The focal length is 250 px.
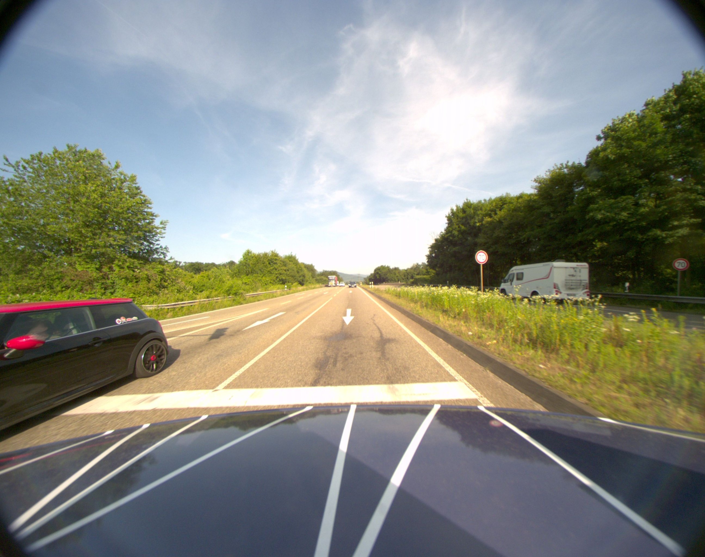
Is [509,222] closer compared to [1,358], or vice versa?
[1,358]

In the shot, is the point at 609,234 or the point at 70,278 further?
the point at 609,234

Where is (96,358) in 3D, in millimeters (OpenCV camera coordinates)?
(-3569, 1065, 3428)

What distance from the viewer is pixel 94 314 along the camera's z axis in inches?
148

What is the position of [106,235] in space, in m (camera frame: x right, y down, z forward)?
(-15.14, -2.80, 15.16)

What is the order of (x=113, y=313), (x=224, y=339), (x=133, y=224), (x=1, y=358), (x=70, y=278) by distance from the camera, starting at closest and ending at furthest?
(x=1, y=358), (x=113, y=313), (x=224, y=339), (x=70, y=278), (x=133, y=224)

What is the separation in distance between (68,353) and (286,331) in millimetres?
5637

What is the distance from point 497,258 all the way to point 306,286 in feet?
128

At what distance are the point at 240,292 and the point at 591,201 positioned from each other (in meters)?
28.0

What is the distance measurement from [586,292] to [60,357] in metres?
19.2

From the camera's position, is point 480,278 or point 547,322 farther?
point 480,278

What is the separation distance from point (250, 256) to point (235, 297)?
3559 centimetres

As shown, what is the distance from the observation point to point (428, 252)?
56.4m

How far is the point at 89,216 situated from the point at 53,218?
7.65 ft

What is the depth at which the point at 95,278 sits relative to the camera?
14442 mm

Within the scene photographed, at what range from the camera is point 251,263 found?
47082 mm

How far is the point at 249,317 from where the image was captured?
13130 mm

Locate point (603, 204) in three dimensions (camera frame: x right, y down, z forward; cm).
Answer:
(1628, -498, 1616)

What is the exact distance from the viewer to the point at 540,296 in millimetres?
15655

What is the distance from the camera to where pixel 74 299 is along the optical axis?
41.6ft

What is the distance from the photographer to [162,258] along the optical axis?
20.9 m

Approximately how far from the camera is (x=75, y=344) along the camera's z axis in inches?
141

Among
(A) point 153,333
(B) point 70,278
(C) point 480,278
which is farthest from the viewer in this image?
(C) point 480,278
